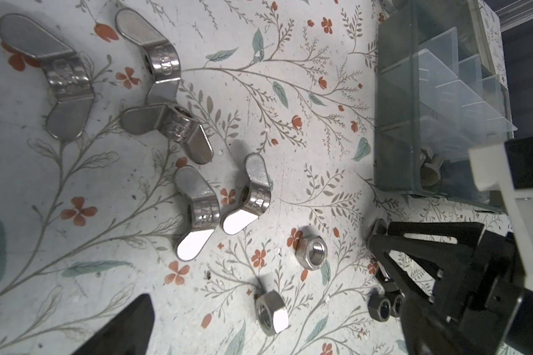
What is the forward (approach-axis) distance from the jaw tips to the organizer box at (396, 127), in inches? 7.2 in ahead.
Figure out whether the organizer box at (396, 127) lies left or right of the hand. Easy: right.
